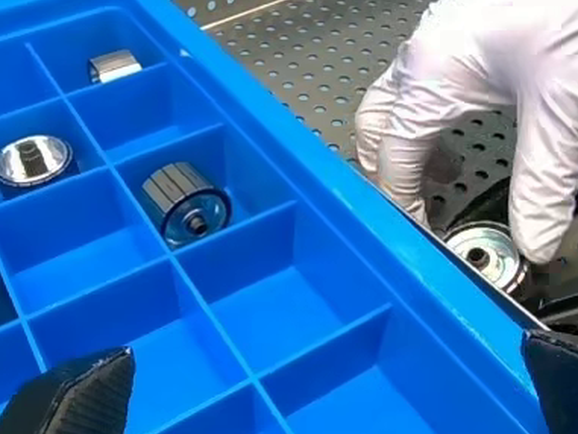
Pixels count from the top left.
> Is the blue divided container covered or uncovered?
Uncovered, open at the top
> Would you say the spot seen at (487, 248) sits under 10 cm away from the camera?
no
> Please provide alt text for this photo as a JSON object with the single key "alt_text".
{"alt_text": "A blue compartmented bin holding several shiny metal cylindrical parts, beside a perforated metal surface where a white-gloved hand is near another metal part."}
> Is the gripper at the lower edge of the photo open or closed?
Open, with fingers apart
